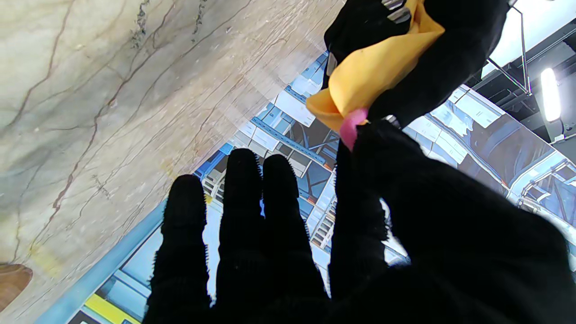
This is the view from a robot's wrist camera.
Question: Which of the point at x=524, y=109 and the point at x=346, y=46 is at the front, depth-wise?
Answer: the point at x=346, y=46

Question: What distance is the point at x=427, y=181 from the camera at?
Answer: 64 millimeters

Question: Compared with the point at x=299, y=95, is the point at x=343, y=48 farther from the camera?
Answer: no

